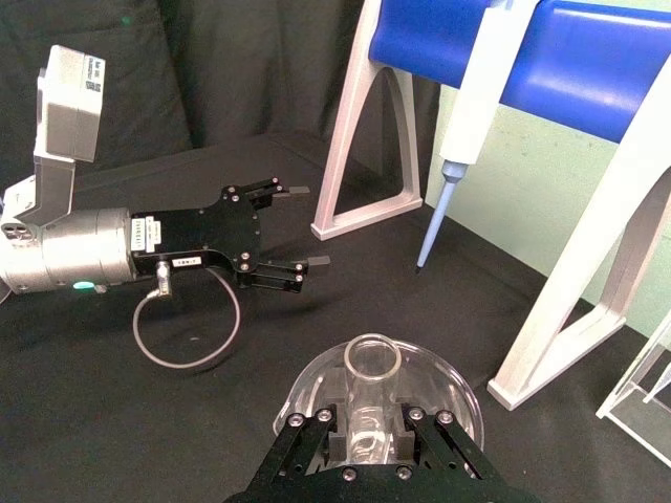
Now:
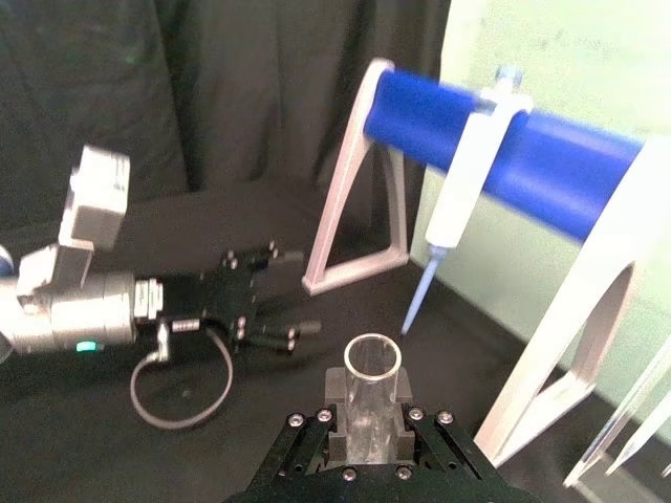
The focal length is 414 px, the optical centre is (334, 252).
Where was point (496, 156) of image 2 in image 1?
[517, 57]
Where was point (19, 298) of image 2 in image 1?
[5, 229]
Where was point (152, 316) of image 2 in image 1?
[150, 250]
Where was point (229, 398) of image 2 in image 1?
[237, 342]
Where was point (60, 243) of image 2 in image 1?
[37, 158]
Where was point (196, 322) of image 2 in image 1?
[197, 258]
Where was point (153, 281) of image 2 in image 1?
[150, 218]
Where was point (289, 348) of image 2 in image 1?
[297, 281]
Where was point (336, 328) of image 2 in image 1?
[347, 270]
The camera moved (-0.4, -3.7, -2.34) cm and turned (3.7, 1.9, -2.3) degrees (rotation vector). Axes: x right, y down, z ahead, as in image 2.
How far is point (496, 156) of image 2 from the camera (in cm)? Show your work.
Match in image 1: (517, 57)
Lens distortion: small
With the camera's turn undone = (517, 57) rotated by (-3.7, -1.9, 2.3) degrees = (503, 98)
Shift in y = 98 - 156 = -58 px
Pixels from centre = 98 - 252 = -154 px
Depth = (focal length · move down - pixels from centre · move ahead) / shift = (414 · (-3.7) - (-154) · (-2.34)) / (-58) = (-1531.8 - 360.36) / (-58) = -1892.16 / (-58) = 32.6 cm
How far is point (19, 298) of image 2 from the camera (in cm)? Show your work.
Match in image 1: (5, 229)
Lens distortion: small
With the camera's turn undone = (5, 229) rotated by (-3.7, -1.9, 2.3) degrees = (-16, 242)
Shift in y = 242 - 298 = -56 px
Pixels from centre = 242 - 252 = -10 px
Depth = (focal length · move down - pixels from centre · move ahead) / shift = (414 · (-3.7) - (-10) · (-2.34)) / (-56) = (-1531.8 - 23.4) / (-56) = -1555.2 / (-56) = 27.8 cm
